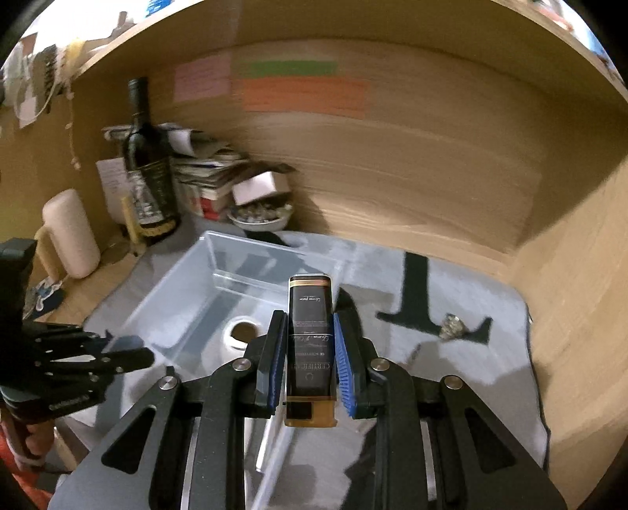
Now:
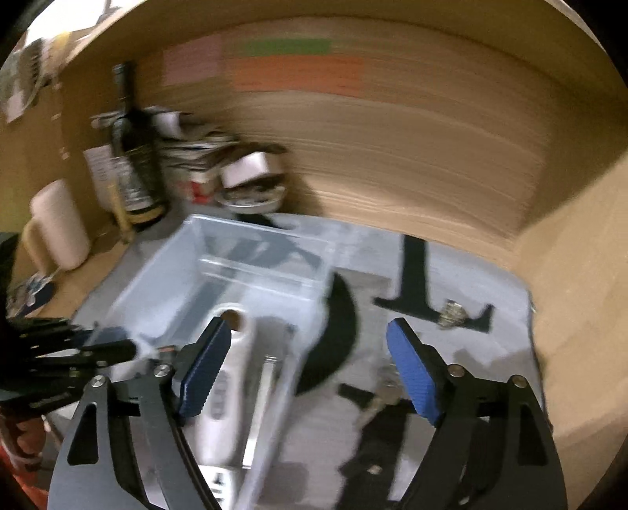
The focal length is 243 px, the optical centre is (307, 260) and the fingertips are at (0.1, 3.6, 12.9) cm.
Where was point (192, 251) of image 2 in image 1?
[205, 266]
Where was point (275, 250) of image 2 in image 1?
[283, 266]
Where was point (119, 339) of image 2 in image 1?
[136, 347]
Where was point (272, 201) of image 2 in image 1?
[280, 219]
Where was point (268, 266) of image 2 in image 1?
[277, 282]
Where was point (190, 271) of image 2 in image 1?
[203, 285]
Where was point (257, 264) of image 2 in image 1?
[267, 279]
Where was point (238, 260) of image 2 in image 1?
[249, 276]
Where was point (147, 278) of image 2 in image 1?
[162, 290]
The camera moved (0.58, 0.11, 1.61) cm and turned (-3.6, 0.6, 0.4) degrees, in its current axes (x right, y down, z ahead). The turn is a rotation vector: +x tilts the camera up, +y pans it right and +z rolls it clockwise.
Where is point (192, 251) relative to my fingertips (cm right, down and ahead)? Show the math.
Same point in image 1: (205, 266)
Lens distortion: too large to triangulate
Depth by eye: about 25.6 cm
Right of the camera: about -13.1 cm
Down from the camera: about -1.0 cm
Offset = (right, down, depth) - fingertips = (-13.1, -1.0, 25.6) - (0.1, 3.6, 12.9) = (-13.2, -4.6, 12.7) cm
If I closed now, would that point be between the fingertips? no
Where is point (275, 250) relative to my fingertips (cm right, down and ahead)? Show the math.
Same point in image 1: (283, 266)
Lens distortion: small
Without the rotation = (283, 266) rotated by (3.6, -0.6, -0.4) degrees = (280, 251)
Shift in x = 280 - 275 = 5 px, too small to triangulate
Depth by eye: about 24.7 cm
Right of the camera = (x - centre x) * depth / focal length = (275 - 307) * 24.7 / 243 = -3.3 cm
Down from the camera = (y - centre y) * depth / focal length = (250 - 260) * 24.7 / 243 = -1.0 cm
Offset = (right, down, depth) - fingertips = (-3.3, -1.0, 24.7) - (0.1, 3.6, 12.9) = (-3.4, -4.6, 11.8) cm
If I closed now, would that point be between the fingertips? no
